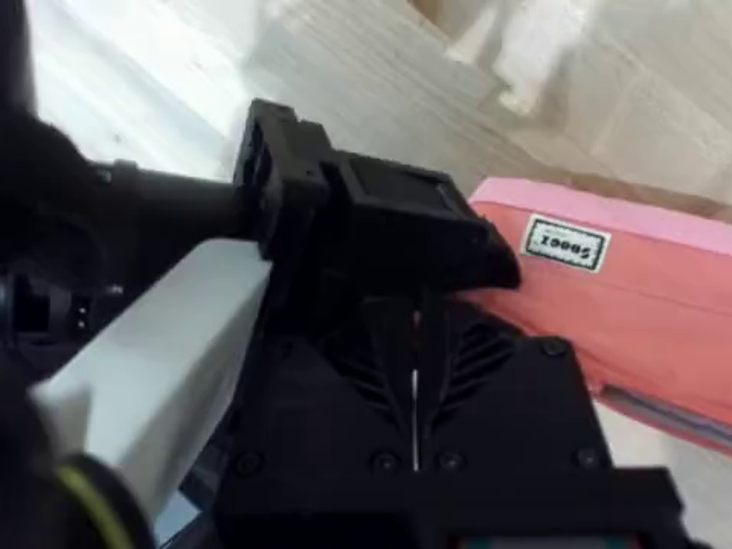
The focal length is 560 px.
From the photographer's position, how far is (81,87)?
399 millimetres

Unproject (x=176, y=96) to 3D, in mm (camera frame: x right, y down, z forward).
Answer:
(-120, -113, 364)

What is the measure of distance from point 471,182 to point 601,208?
2.89 inches

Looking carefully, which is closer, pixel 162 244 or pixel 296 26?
pixel 162 244

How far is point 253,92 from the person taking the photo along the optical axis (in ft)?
1.104

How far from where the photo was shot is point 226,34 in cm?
32.7

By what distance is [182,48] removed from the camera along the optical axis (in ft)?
1.134

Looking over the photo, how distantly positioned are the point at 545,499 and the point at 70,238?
0.131 metres

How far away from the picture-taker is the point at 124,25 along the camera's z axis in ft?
1.171

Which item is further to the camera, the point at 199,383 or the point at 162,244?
the point at 162,244

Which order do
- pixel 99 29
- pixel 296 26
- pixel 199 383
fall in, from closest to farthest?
pixel 199 383 < pixel 296 26 < pixel 99 29

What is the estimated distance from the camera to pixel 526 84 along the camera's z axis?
262 millimetres

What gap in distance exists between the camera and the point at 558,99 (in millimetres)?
259

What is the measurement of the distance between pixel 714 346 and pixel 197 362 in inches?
7.83

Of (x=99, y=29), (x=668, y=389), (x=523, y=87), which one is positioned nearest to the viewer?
(x=668, y=389)

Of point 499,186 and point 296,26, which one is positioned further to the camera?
point 296,26

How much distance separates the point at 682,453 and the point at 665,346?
13.7 cm

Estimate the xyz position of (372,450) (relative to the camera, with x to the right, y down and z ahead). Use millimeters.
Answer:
(2, 41, 129)

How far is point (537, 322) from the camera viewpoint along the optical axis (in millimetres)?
235

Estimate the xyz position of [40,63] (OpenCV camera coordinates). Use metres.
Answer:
(-0.225, -0.147, 0.405)

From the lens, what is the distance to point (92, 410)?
0.102 metres

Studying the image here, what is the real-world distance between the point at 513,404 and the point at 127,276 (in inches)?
4.34

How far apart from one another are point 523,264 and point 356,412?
137 mm
